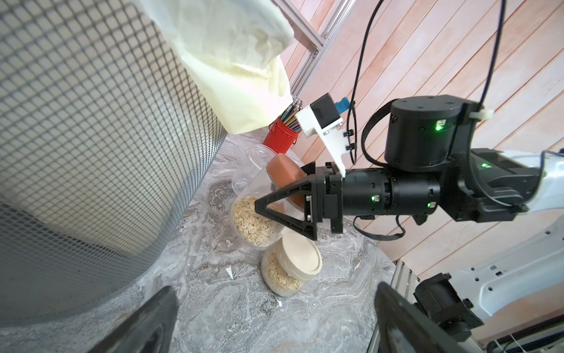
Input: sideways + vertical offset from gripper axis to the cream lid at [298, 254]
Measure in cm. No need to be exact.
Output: Right by 3 centimetres and down by 14 centimetres
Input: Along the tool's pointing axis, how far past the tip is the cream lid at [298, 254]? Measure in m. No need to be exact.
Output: About 0.16 metres
